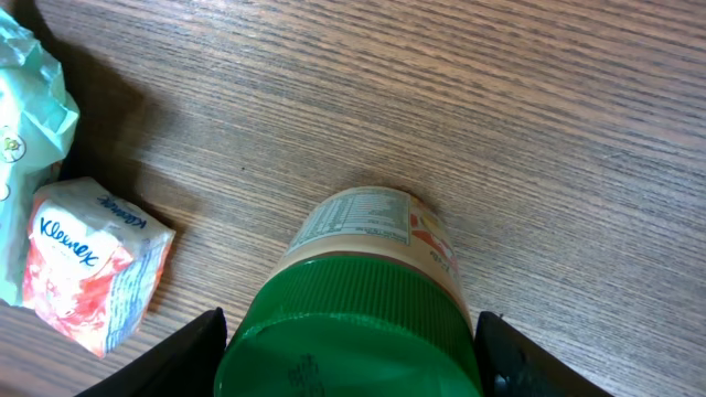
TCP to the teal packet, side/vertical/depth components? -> 110mm left / 49mm up / 54mm forward
